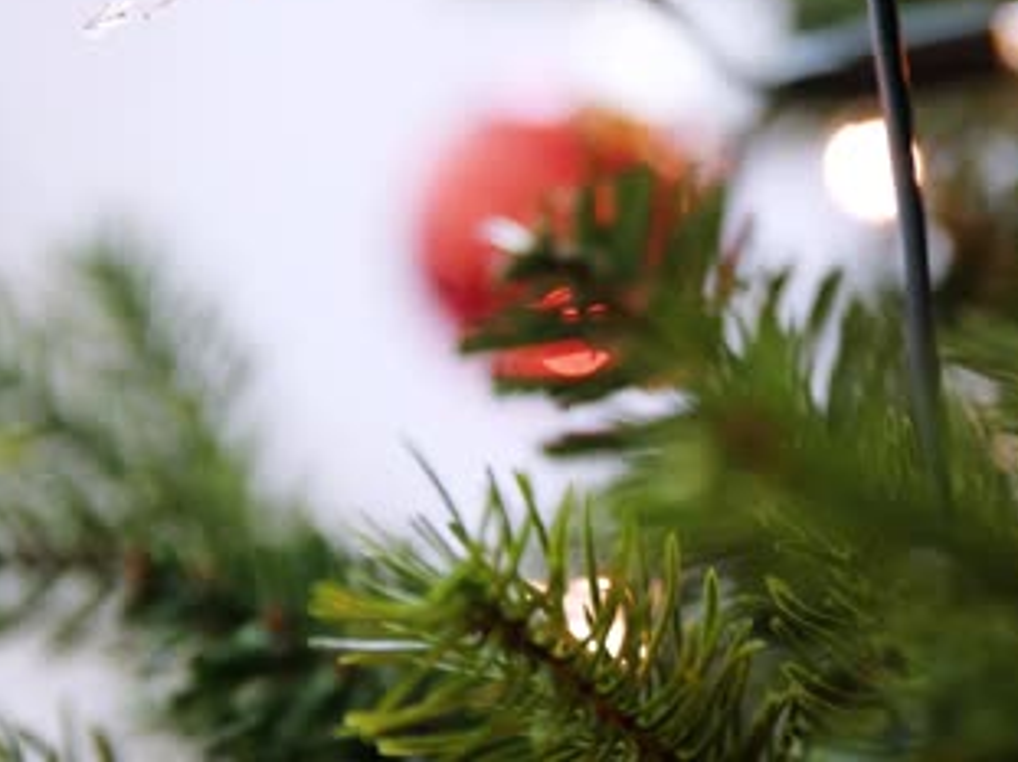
How wide is the hanging ornament at (515,210), for grasping purposes?
It measures about 2.0 inches.
Depth reading at the hanging ornament at (515,210)?
About 19.1 inches from the camera.
